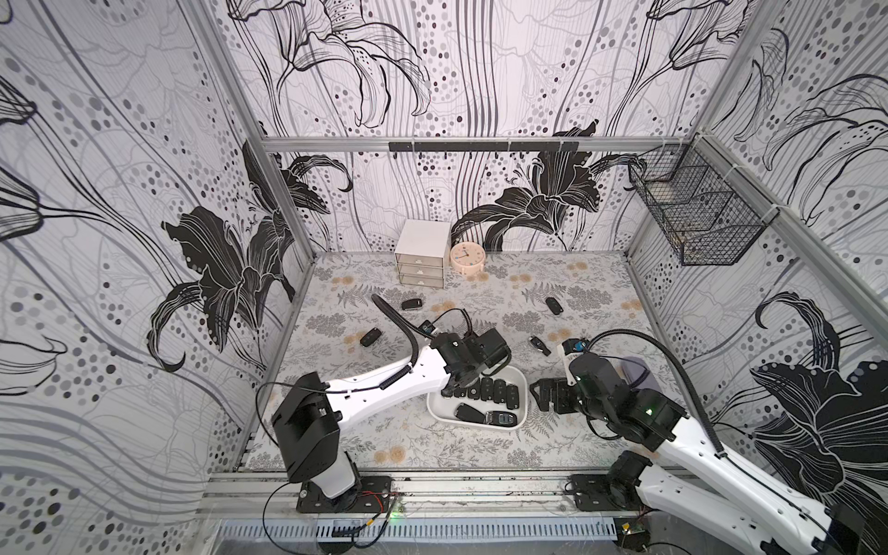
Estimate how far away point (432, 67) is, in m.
0.81
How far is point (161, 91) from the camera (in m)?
0.63
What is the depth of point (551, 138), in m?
0.94
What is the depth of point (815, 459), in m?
0.63
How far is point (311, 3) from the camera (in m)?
0.71
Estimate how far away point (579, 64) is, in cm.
80.7
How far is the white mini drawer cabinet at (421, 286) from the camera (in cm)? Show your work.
Actual size ~ 15.9 cm
Opposite edges: (398, 282), (444, 289)
Apparent size = sqrt((444 - 398)**2 + (289 - 282)**2) = 47 px
Focal length ~ 340 px
Depth = focal length * actual size / apparent size = 340 * 15.9 / 47 = 115.0 cm
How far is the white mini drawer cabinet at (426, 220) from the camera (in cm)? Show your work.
Actual size ~ 15.2 cm
Opposite edges: (404, 218), (449, 222)
Apparent size = sqrt((449 - 404)**2 + (222 - 218)**2) = 45 px
Depth = focal length * actual size / apparent size = 340 * 15.2 / 45 = 114.8 cm
